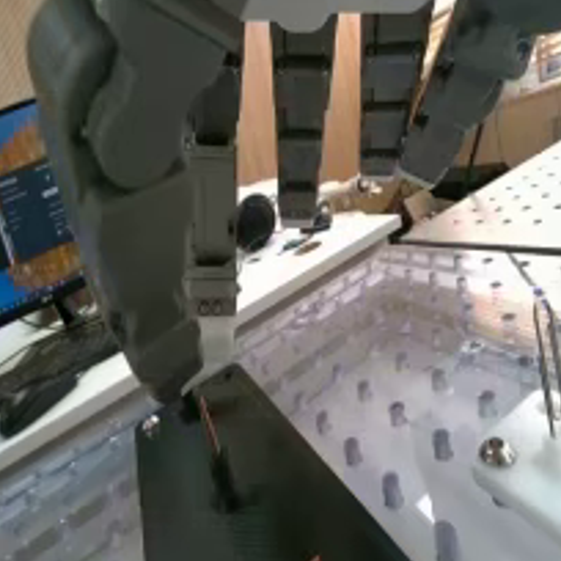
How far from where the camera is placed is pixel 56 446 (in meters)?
0.504

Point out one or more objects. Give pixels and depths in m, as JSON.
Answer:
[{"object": "black plate", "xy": [306, 493], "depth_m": 0.131}]

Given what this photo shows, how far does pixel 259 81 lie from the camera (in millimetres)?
2460

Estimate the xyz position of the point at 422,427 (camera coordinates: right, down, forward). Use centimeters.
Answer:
(5.7, 4.5, 15.0)

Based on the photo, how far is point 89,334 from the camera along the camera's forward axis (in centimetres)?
75.8

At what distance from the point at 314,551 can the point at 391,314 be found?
15.0cm

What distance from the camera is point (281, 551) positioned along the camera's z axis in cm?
11.5

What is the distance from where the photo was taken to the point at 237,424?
0.184 metres

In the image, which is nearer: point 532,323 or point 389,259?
point 532,323

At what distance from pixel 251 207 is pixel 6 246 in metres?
0.525

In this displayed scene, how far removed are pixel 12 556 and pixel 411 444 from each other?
0.626 feet

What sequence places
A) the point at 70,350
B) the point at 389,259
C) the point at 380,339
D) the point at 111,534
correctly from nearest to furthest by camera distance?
1. the point at 111,534
2. the point at 380,339
3. the point at 389,259
4. the point at 70,350

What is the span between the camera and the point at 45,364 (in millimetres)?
687

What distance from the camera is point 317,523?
11.9cm

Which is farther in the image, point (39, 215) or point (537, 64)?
point (537, 64)

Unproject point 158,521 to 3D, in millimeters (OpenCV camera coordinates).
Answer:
(-48, 72, 147)

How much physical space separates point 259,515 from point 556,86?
266.5 cm

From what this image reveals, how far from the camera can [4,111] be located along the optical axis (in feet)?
2.584
